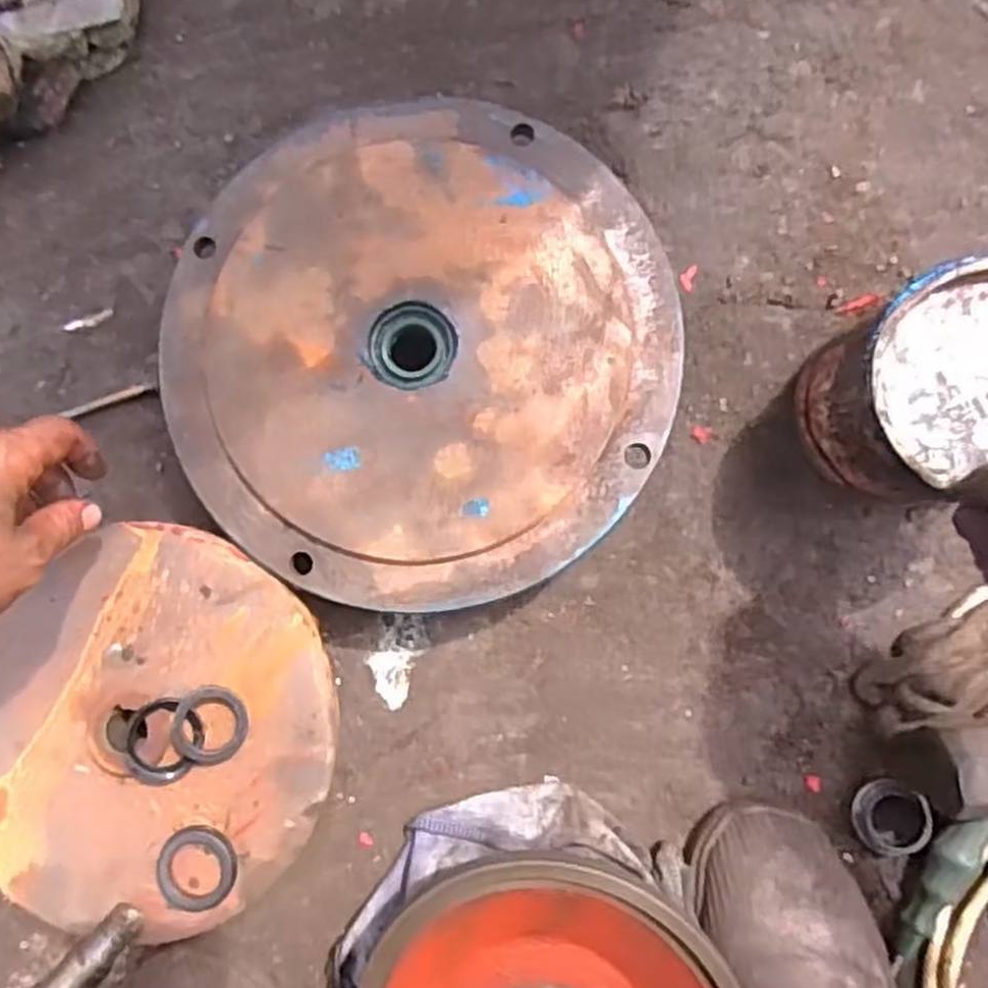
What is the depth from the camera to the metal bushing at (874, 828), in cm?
46.7
